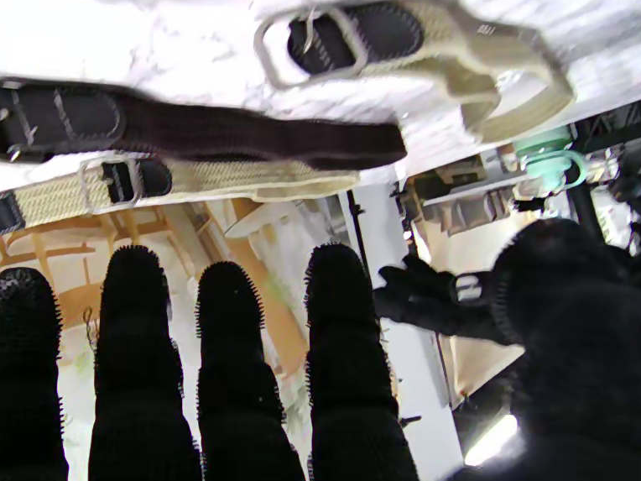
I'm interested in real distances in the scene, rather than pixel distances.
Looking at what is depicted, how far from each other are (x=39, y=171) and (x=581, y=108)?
71.0cm

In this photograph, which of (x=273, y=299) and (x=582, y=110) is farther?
(x=273, y=299)

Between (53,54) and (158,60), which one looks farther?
(158,60)

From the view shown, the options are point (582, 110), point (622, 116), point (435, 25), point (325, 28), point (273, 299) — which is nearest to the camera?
point (325, 28)

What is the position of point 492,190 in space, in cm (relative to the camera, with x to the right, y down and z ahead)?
(94.0, -28.1, 276.5)

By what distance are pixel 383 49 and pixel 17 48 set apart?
15.5cm

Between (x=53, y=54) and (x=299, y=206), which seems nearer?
(x=53, y=54)

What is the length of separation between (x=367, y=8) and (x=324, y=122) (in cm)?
17.4

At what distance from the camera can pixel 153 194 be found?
0.36 m

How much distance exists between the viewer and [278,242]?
1249 millimetres

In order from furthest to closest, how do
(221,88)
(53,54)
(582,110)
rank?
(582,110) → (221,88) → (53,54)

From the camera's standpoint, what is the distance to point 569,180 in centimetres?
83.9

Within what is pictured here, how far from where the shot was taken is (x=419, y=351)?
2224 millimetres

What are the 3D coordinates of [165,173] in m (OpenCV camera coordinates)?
(-0.129, -0.056, 0.364)

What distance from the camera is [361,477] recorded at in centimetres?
9.1

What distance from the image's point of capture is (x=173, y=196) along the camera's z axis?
38.0cm

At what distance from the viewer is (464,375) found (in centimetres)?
246.3

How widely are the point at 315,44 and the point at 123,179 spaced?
7.78 inches

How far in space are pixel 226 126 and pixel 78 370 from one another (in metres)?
0.49

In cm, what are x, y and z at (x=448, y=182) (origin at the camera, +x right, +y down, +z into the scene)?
(63.1, -29.6, 246.5)

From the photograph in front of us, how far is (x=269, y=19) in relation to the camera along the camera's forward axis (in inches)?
8.16

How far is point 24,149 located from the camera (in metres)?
0.18

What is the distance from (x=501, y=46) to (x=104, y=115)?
227mm
